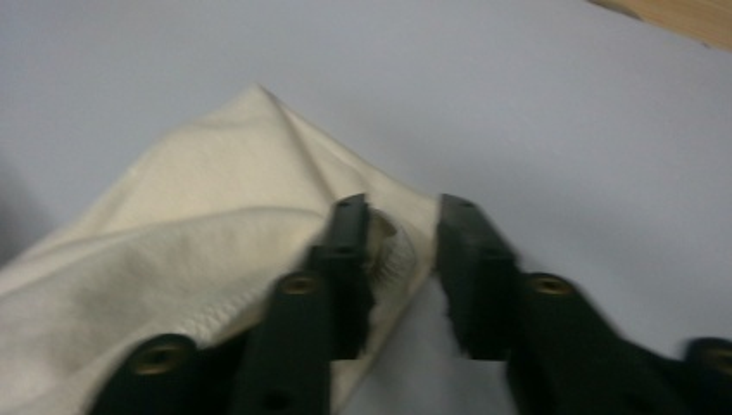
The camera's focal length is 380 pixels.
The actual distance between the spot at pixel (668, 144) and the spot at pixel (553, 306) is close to 12.5 centimetres.
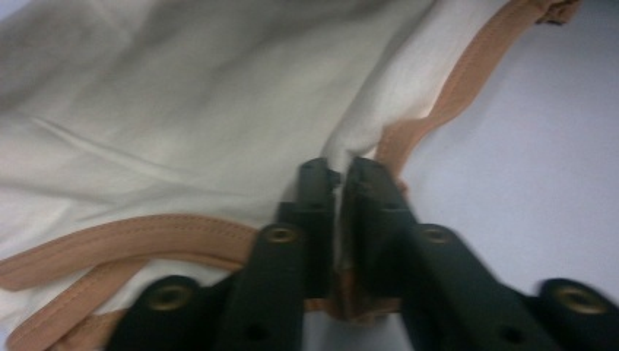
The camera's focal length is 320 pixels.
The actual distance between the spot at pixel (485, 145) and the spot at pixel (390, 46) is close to 5.5 centimetres.
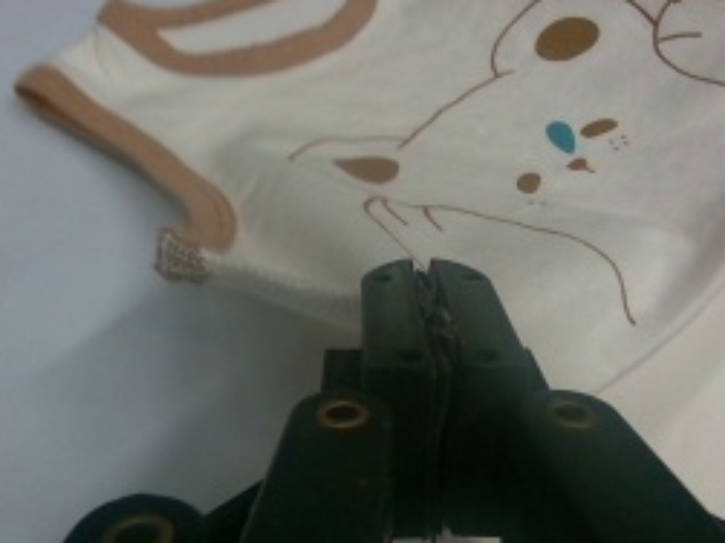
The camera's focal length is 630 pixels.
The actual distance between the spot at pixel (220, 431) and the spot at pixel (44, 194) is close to 10.1 centimetres.
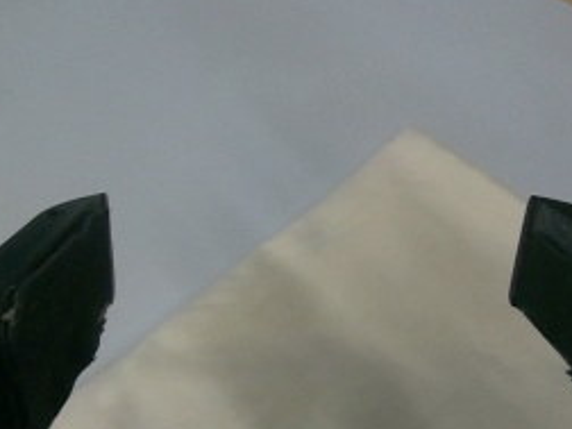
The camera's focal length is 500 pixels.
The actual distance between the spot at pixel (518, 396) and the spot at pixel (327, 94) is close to 17.0 centimetres.
